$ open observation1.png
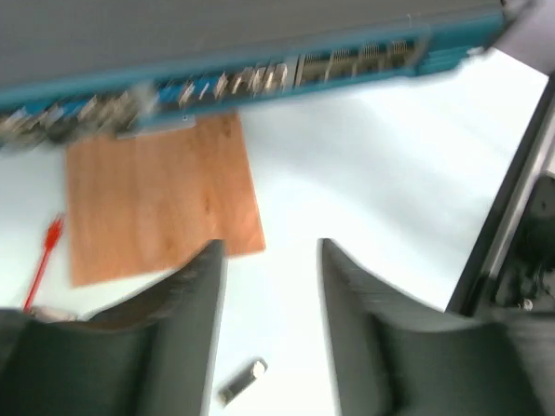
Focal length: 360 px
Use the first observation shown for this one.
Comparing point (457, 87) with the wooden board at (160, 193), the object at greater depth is point (457, 87).
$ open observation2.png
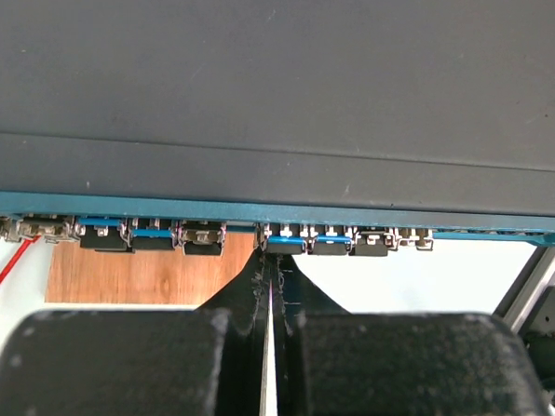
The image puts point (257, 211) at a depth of 106 mm.
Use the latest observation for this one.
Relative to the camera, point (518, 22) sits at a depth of 137 mm.
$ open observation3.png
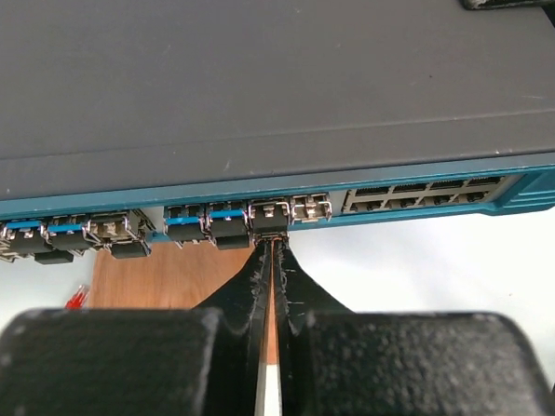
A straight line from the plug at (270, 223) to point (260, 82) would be 54 mm long.
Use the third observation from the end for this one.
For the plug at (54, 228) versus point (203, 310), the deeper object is the plug at (54, 228).
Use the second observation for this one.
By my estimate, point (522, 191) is 121 mm from the camera.
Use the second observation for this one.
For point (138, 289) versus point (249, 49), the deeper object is point (138, 289).
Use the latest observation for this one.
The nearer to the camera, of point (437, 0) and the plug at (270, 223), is the plug at (270, 223).
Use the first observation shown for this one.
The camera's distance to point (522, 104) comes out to 523 mm.
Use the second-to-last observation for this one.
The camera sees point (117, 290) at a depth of 364 mm.
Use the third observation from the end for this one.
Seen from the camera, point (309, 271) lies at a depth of 437 mm.
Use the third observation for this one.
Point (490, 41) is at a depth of 142 mm.
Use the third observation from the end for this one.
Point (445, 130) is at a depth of 502 mm.
